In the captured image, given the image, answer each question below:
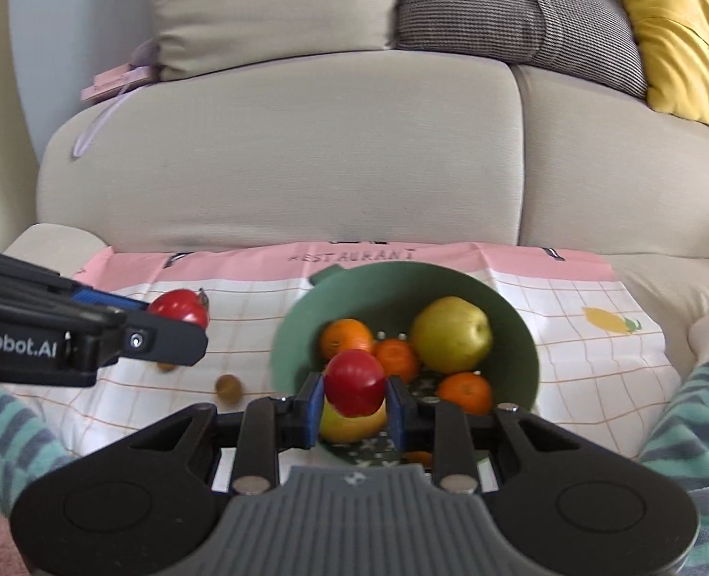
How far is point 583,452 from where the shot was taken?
0.185 ft

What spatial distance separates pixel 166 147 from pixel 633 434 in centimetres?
72.5

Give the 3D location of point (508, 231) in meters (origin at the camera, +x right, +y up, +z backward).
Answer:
(0.241, 0.090, -0.516)

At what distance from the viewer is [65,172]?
1.644ft

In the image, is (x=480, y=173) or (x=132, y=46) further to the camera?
(x=132, y=46)

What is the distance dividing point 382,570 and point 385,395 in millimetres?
110

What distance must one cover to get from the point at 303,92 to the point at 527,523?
21.31 inches

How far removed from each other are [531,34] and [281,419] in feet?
2.036

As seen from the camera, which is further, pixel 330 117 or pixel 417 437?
pixel 330 117

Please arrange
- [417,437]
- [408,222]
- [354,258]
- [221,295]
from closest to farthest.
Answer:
[417,437]
[221,295]
[354,258]
[408,222]

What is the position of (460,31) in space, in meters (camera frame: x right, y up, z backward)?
(0.165, 0.406, -0.433)

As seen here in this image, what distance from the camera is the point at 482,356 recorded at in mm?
267

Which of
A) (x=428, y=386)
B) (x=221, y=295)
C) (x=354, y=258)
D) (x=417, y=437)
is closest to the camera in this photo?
(x=417, y=437)

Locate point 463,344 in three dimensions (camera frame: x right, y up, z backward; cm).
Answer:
(8.4, -4.3, -26.2)

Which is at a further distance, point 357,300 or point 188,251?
point 188,251

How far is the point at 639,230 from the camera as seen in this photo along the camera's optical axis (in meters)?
0.486

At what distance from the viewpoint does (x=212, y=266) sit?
0.456 metres

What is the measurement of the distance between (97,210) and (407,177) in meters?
0.560

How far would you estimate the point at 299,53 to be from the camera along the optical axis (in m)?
0.470

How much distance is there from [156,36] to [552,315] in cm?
78.1

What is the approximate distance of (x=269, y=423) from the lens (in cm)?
8.2

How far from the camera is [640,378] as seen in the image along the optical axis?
0.925ft

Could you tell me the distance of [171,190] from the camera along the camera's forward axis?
50.9cm
